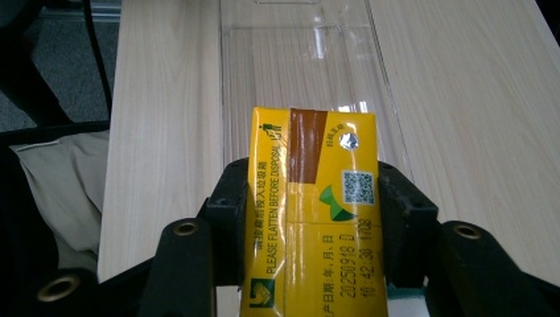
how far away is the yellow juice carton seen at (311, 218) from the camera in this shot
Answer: Roughly 70 mm.
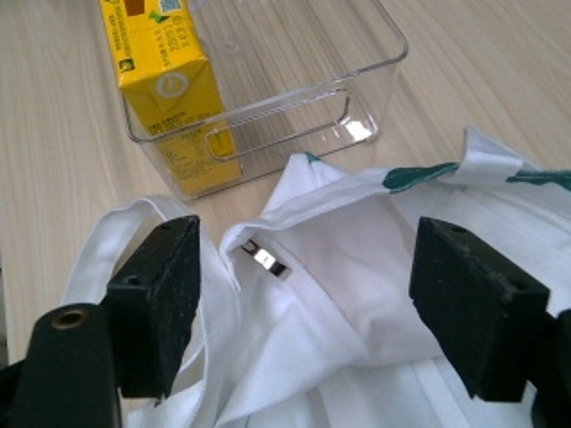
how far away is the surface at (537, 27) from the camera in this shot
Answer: Roughly 316 mm.
